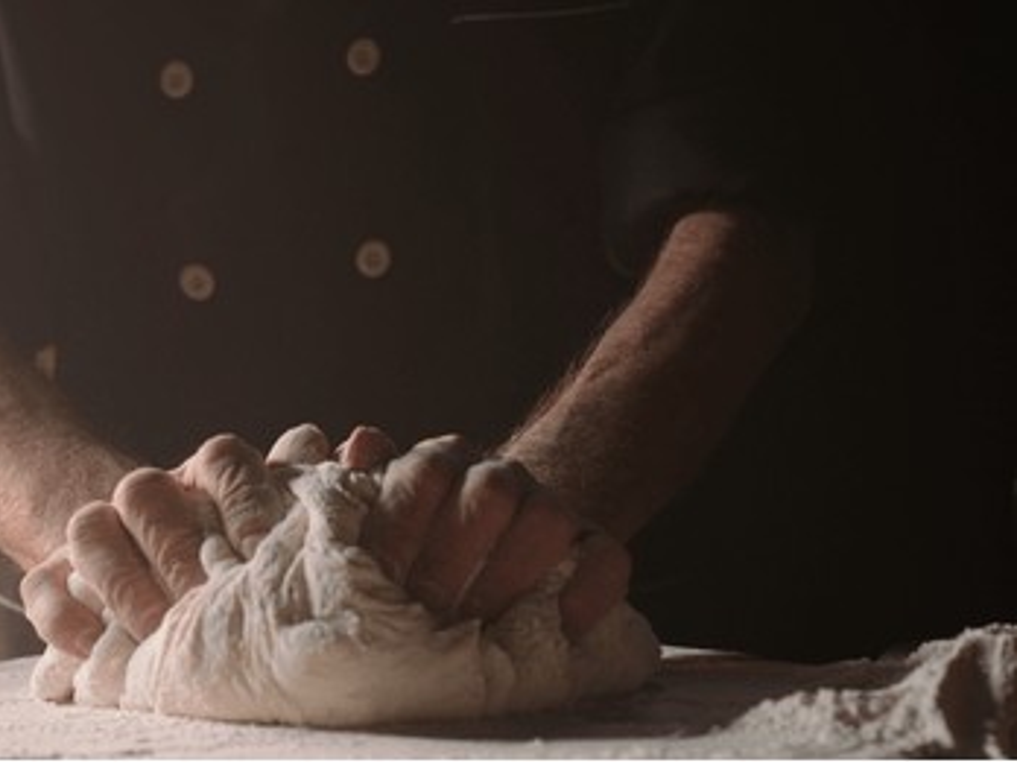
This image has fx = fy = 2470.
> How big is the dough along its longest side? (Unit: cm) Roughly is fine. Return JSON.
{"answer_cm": 24}
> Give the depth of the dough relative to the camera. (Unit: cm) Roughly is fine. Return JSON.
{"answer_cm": 96}
